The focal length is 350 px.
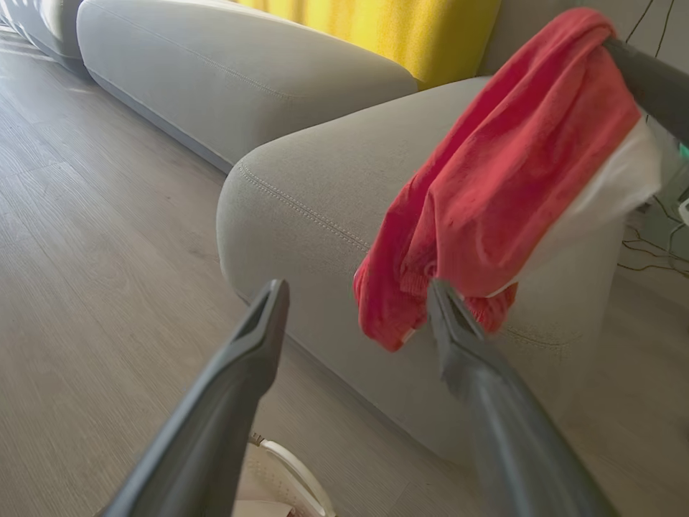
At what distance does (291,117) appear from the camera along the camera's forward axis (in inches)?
28.60

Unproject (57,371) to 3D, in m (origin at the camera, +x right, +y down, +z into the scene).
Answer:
(-0.460, 0.181, 0.576)

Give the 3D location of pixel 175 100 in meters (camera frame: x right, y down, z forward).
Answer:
(-0.449, -0.420, 0.932)

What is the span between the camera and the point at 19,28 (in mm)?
1505

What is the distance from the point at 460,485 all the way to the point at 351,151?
0.512m

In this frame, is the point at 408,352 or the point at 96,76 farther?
the point at 96,76

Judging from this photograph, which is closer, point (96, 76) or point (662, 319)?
point (662, 319)

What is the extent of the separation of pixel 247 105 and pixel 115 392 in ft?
1.950

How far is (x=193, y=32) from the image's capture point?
0.869m

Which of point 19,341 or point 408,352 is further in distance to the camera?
point 19,341

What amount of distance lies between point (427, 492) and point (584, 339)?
32.0cm

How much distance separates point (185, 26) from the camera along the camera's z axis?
891 mm

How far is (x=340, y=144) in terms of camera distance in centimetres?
51.6

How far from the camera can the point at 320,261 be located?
0.435 meters

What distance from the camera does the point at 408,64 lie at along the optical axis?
38.81 inches

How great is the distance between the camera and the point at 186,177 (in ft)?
3.255

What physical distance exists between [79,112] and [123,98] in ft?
0.594

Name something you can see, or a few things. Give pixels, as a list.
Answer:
- hanging clothing (513, 157)
